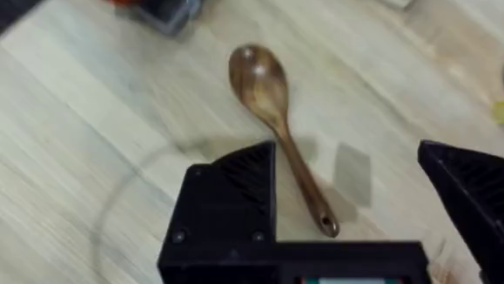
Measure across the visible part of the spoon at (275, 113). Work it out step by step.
Actual size: about 25.4 cm
Edges: (241, 46), (336, 235)
Size in the image = sqrt((336 - 241)^2 + (235 - 46)^2) = 212 px
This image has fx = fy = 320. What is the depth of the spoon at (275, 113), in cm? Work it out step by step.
Distance from the camera = focal length * actual size / size in the image = 320 * 25.4 / 212 = 38.3 cm
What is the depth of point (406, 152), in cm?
40.9
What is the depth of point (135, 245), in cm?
35.4
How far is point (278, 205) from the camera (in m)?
0.380
